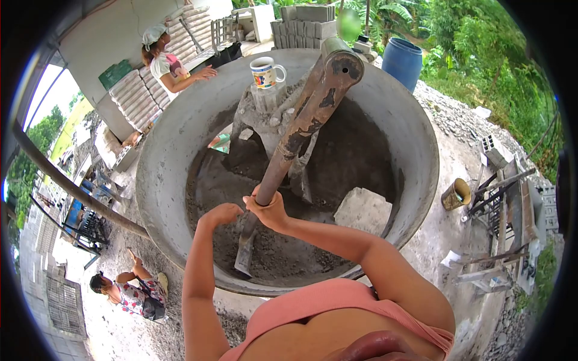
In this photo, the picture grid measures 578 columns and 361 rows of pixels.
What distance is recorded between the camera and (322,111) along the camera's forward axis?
0.514 feet

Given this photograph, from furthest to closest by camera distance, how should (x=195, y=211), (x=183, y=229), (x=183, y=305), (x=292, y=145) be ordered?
(x=195, y=211) > (x=183, y=229) > (x=183, y=305) > (x=292, y=145)

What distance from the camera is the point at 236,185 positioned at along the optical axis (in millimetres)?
1060

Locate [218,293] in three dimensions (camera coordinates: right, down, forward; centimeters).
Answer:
(-57.7, 85.5, 128.7)

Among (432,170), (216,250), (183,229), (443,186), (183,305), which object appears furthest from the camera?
(443,186)

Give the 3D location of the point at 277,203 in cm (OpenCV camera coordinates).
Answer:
(-2.3, 2.9, 41.6)

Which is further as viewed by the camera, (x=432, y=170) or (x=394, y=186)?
(x=394, y=186)

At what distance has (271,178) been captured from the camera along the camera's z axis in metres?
0.319

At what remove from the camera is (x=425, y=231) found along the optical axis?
1.303 metres

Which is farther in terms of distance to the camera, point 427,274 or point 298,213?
point 427,274

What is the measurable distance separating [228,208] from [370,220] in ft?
4.171

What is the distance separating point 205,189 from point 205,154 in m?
0.323

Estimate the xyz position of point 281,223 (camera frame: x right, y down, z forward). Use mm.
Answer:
(-14, 75, 423)

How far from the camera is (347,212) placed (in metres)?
1.484

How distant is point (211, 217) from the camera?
44.9cm

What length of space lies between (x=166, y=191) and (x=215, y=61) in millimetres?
1760

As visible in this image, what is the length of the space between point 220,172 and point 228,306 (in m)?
1.042

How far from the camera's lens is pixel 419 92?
85.41 inches

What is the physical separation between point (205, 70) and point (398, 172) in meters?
1.295

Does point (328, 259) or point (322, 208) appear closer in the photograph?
point (328, 259)

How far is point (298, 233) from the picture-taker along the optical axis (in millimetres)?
419

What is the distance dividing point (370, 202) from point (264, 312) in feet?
4.665

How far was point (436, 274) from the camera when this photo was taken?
1.114 meters
